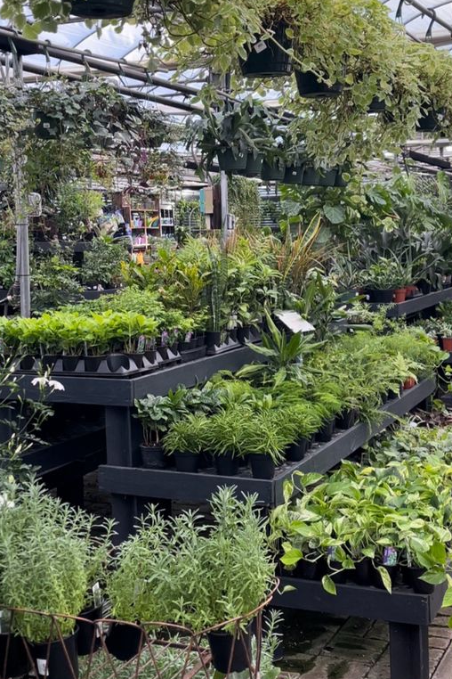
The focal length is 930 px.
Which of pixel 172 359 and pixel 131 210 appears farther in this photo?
pixel 131 210

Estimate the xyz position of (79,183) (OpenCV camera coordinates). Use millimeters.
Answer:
(-1360, -1452, 8594)

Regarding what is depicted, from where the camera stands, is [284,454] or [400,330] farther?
[400,330]

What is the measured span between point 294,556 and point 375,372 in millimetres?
1381

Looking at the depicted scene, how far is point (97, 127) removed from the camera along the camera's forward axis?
17.9 ft

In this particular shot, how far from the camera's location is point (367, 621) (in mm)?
4186

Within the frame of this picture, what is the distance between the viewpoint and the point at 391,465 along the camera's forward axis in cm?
425

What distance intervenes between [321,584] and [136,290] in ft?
5.81

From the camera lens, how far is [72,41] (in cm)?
1125

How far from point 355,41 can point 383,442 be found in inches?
90.0

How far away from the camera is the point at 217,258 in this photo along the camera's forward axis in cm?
470

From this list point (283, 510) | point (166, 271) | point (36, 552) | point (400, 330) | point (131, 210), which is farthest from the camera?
point (131, 210)

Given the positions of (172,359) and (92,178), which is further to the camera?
(92,178)

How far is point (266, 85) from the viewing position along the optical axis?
3.64m

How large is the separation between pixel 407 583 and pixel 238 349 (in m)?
1.54

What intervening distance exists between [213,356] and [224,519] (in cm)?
224

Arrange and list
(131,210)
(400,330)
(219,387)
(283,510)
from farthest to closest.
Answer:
(131,210) → (400,330) → (219,387) → (283,510)

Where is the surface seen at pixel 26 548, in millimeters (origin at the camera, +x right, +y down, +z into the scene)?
(-422, 440, 1966)

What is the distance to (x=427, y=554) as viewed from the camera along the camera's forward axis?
11.2ft

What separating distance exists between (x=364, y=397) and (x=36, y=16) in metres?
2.81

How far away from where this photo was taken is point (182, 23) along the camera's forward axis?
2.26 metres

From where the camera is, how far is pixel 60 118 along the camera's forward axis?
5.30 metres

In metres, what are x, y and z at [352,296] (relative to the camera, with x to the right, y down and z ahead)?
(0.85, -0.29, 6.18)
